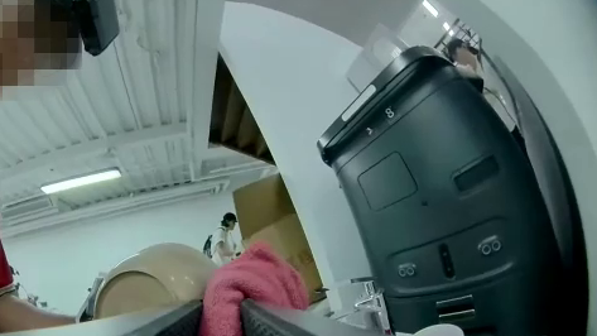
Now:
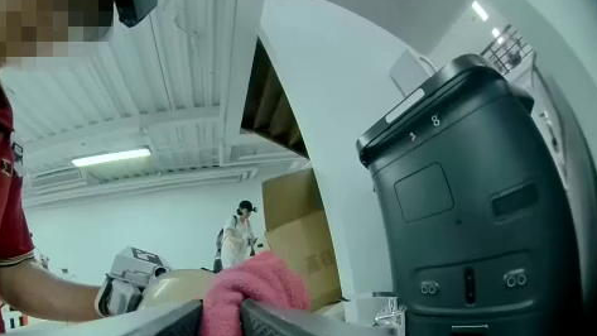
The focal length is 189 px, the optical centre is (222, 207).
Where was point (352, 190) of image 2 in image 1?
[320, 189]
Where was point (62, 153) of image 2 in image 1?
[30, 181]
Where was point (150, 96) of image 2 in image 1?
[117, 117]
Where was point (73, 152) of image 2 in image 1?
[42, 178]
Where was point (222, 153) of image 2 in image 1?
[193, 168]
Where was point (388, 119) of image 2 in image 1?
[344, 117]
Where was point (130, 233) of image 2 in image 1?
[106, 256]
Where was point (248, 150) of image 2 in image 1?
[217, 164]
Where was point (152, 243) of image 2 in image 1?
hidden
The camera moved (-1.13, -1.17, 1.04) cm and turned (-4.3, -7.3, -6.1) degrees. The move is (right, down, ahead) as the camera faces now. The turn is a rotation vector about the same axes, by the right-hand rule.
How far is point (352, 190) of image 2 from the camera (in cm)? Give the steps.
Match in image 1: (320, 189)
Lens distortion: too large to triangulate
Estimated depth ≈ 73.6 cm
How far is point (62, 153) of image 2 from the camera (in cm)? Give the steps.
Match in image 1: (30, 181)
Lens distortion: too large to triangulate
Estimated depth ≈ 254.7 cm
